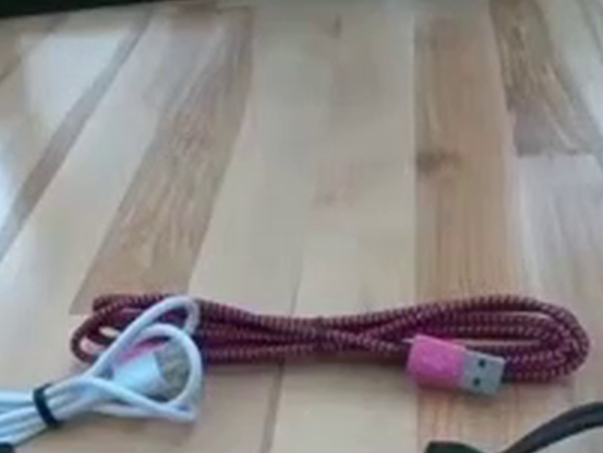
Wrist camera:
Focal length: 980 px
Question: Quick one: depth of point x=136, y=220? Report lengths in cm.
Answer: 44.2 centimeters

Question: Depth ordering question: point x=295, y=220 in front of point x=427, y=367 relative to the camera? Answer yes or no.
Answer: no

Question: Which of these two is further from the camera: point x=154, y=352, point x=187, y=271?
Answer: point x=187, y=271

